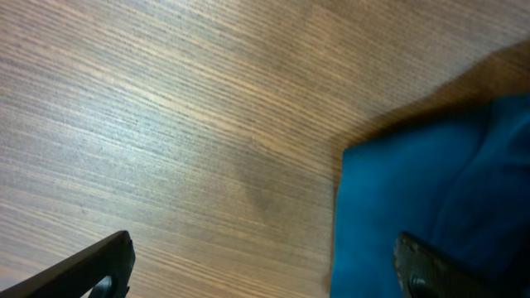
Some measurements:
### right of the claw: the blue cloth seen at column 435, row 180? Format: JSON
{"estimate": true}

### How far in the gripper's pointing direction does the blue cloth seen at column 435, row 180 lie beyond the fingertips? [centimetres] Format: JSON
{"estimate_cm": 6.6}

